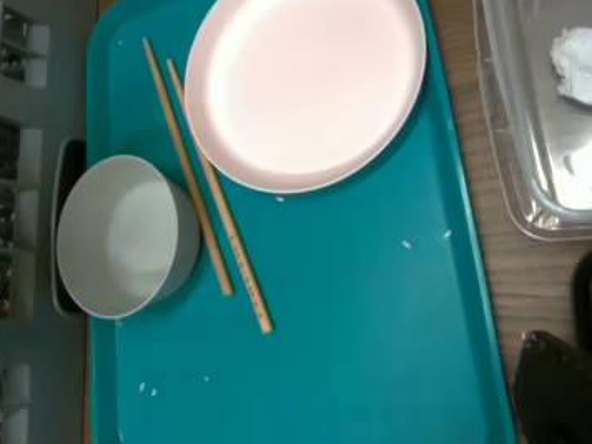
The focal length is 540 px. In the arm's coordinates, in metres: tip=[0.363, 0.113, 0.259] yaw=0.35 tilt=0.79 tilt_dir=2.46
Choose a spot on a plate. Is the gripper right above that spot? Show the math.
Plate: pixel (305, 69)
Spot straight below the gripper: (455, 307)
Gap right in the picture ~ -0.095 m
Gap up in the picture ~ 0.169 m
Picture right, in the arm's axes = (cos(yaw), sin(yaw)) = (cos(0.35), sin(0.35)) = (0.939, 0.343)
Picture up, in the arm's axes = (-sin(yaw), cos(yaw)) = (-0.343, 0.939)
Move = gap right * picture right + gap up * picture up = -0.095 * (0.939, 0.343) + 0.169 * (-0.343, 0.939) = (-0.147, 0.126) m
Target = tip + move = (0.363, 0.113) + (-0.147, 0.126) = (0.216, 0.239) m
Distance to move = sqrt((-0.147)**2 + 0.126**2) = 0.194 m
Lined up (within 0.02 m)? 0.194 >= 0.02, so no
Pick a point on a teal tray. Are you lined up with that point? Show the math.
Teal tray: pixel (368, 384)
Spot straight below the gripper: (455, 307)
Gap right in the picture ~ -0.056 m
Gap up in the picture ~ -0.049 m
Picture right, in the arm's axes = (cos(yaw), sin(yaw)) = (cos(0.35), sin(0.35)) = (0.939, 0.343)
Picture up, in the arm's axes = (-sin(yaw), cos(yaw)) = (-0.343, 0.939)
Move = gap right * picture right + gap up * picture up = -0.056 * (0.939, 0.343) + (-0.049) * (-0.343, 0.939) = (-0.036, -0.065) m
Target = tip + move = (0.363, 0.113) + (-0.036, -0.065) = (0.327, 0.048) m
Distance to move = sqrt((-0.036)**2 + (-0.065)**2) = 0.074 m
Lined up (within 0.02 m)? 0.074 >= 0.02, so no
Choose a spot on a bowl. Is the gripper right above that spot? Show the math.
Bowl: pixel (128, 231)
Spot straight below the gripper: (455, 307)
Gap right in the picture ~ -0.257 m
Gap up in the picture ~ 0.054 m
Picture right, in the arm's axes = (cos(yaw), sin(yaw)) = (cos(0.35), sin(0.35)) = (0.939, 0.343)
Picture up, in the arm's axes = (-sin(yaw), cos(yaw)) = (-0.343, 0.939)
Move = gap right * picture right + gap up * picture up = -0.257 * (0.939, 0.343) + 0.054 * (-0.343, 0.939) = (-0.260, -0.037) m
Target = tip + move = (0.363, 0.113) + (-0.260, -0.037) = (0.103, 0.076) m
Distance to move = sqrt((-0.260)**2 + (-0.037)**2) = 0.263 m
Lined up (within 0.02 m)? 0.263 >= 0.02, so no
